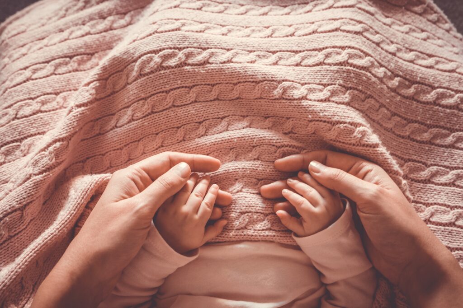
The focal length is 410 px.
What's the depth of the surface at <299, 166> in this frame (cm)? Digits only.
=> 39.3
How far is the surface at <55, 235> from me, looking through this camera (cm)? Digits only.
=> 37.3
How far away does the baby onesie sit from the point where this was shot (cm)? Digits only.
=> 38.8
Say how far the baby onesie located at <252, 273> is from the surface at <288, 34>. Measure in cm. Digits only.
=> 23.8
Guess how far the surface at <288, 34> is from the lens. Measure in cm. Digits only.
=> 41.4
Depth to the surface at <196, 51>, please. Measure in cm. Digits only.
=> 39.2
